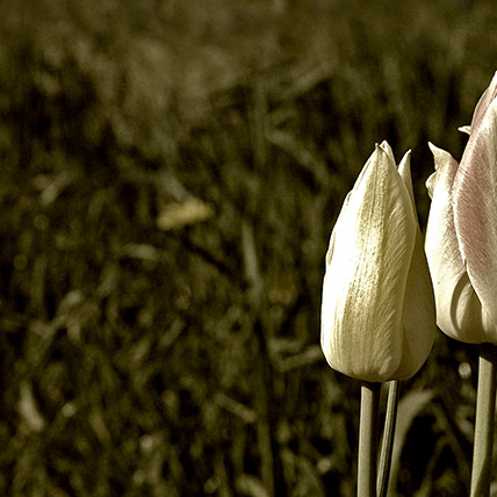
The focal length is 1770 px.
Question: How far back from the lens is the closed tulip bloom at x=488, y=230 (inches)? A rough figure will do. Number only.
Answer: 18

